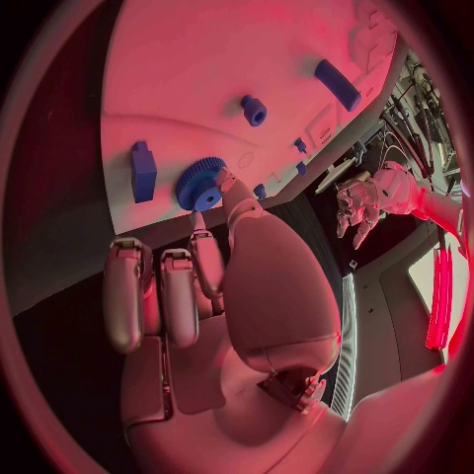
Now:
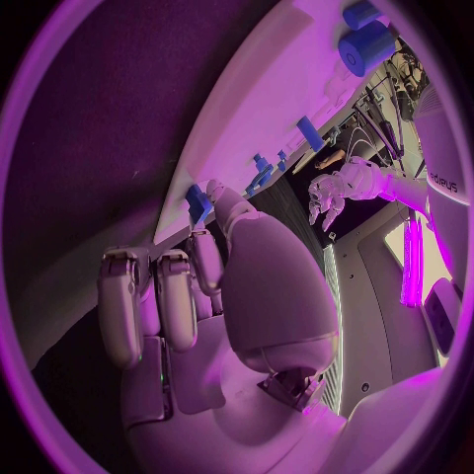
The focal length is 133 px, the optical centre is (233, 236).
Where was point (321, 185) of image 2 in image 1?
[352, 192]
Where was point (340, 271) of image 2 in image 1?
[359, 303]
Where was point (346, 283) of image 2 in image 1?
[364, 318]
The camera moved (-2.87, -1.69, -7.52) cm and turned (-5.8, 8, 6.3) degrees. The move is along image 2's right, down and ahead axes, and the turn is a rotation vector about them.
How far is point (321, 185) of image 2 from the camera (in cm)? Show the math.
In image 1: (352, 192)
Lens distortion: too large to triangulate
Depth ≈ 33.9 cm
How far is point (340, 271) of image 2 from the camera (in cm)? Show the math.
In image 1: (359, 303)
Lens distortion: too large to triangulate
Depth ≈ 194.2 cm
